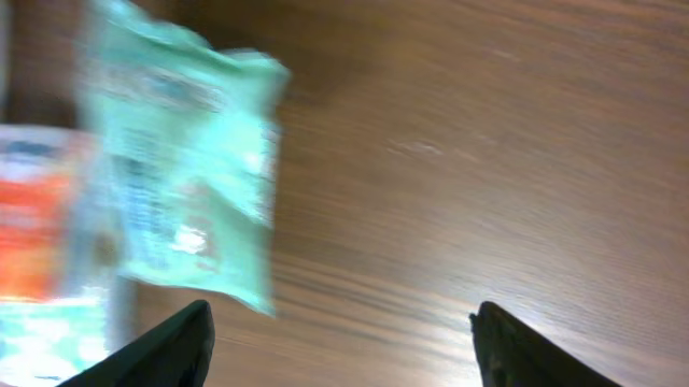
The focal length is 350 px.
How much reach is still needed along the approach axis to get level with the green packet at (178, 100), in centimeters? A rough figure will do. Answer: About 6 centimeters.
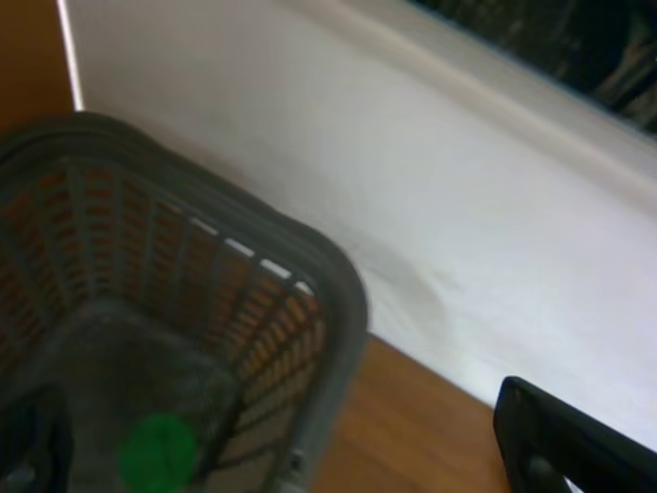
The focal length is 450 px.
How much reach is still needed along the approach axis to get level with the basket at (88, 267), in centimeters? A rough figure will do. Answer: About 34 centimeters.
